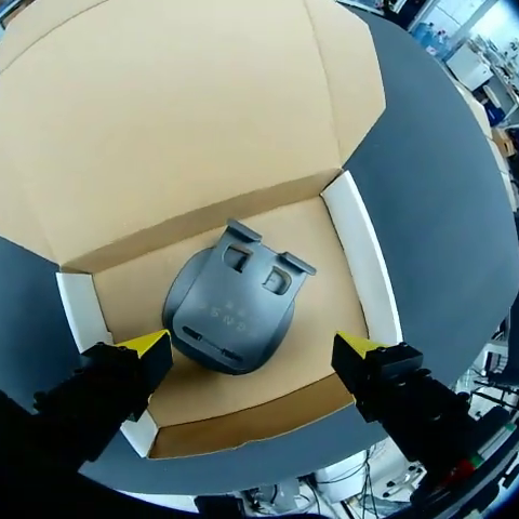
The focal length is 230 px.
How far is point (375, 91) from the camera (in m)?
0.10
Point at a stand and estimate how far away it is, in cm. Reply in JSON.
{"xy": [228, 308], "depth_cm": 12.9}
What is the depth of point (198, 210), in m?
0.12
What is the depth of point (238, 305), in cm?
13.0
